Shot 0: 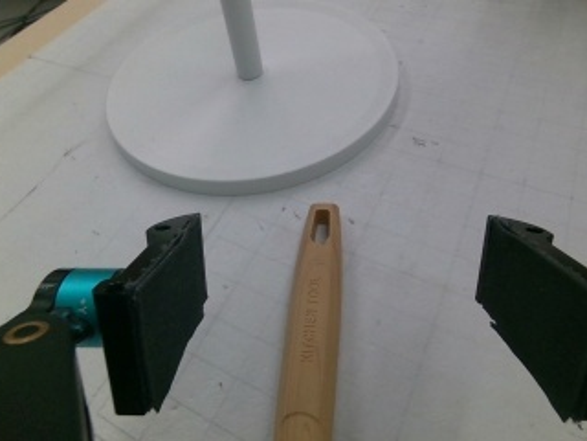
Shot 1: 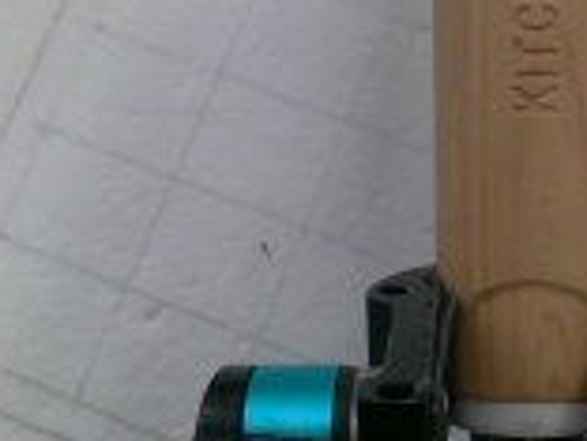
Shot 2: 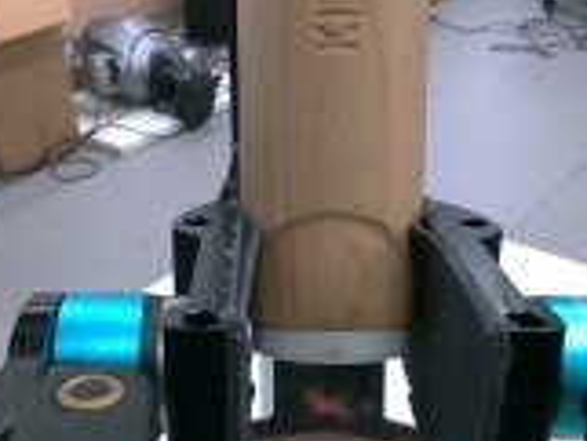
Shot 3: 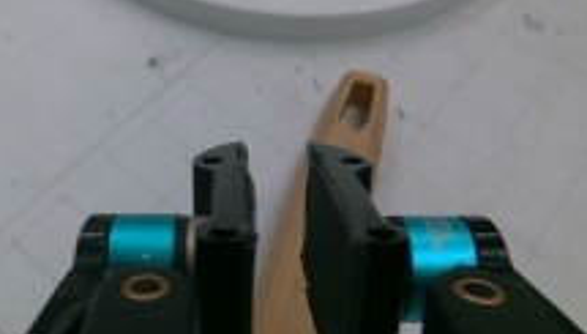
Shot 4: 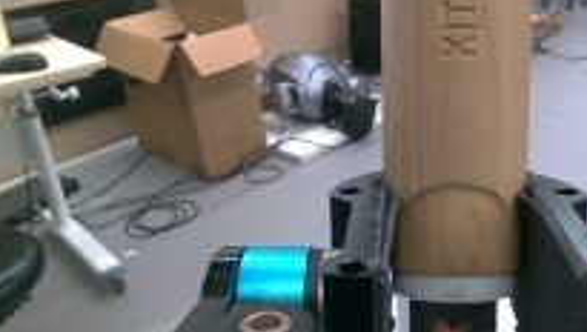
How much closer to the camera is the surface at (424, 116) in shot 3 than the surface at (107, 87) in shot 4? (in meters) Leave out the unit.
2.558
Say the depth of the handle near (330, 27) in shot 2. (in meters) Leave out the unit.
0.092
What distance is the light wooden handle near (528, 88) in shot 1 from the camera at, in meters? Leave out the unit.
0.084
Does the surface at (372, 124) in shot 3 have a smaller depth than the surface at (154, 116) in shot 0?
yes
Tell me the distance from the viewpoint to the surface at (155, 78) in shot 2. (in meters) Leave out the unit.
2.573
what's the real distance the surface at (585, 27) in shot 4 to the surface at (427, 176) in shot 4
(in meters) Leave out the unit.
4.282
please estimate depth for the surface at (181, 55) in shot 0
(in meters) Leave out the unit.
0.314
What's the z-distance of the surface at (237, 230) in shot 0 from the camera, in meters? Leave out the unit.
0.224
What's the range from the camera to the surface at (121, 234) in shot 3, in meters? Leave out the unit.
0.081
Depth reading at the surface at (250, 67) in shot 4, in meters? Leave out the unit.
2.365
